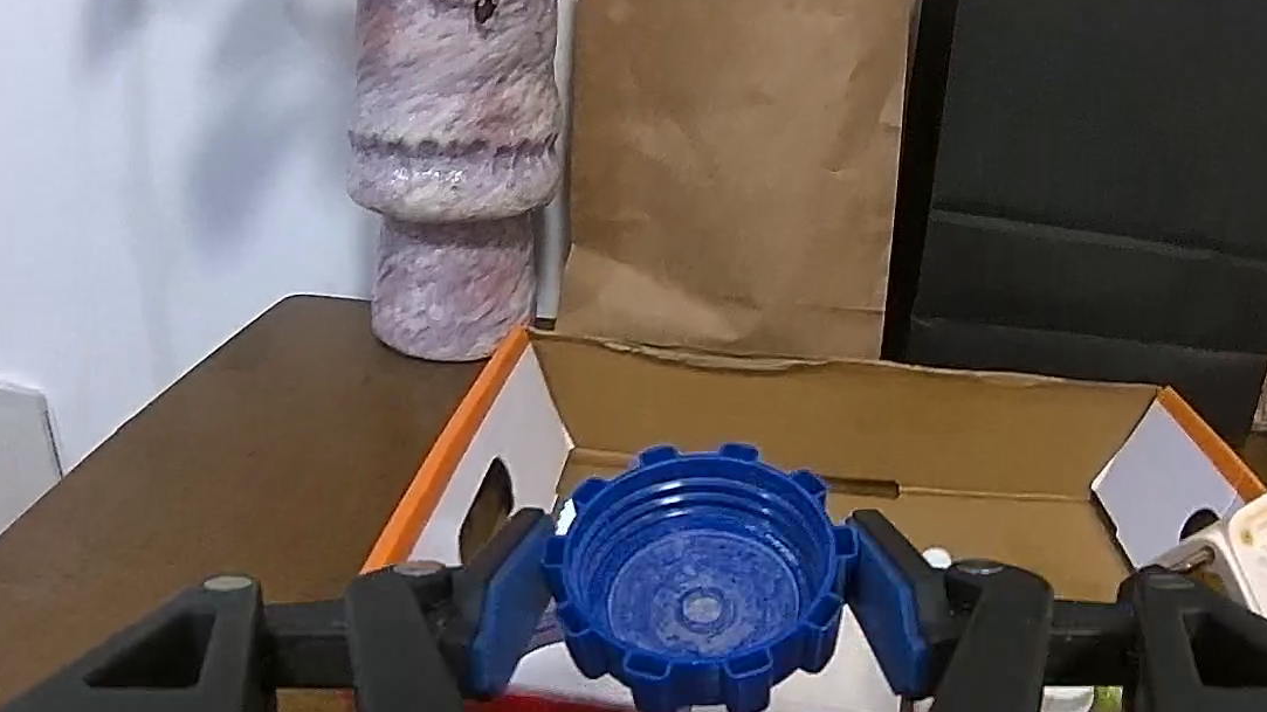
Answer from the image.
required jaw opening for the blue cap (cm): 4.9
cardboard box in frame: Yes.
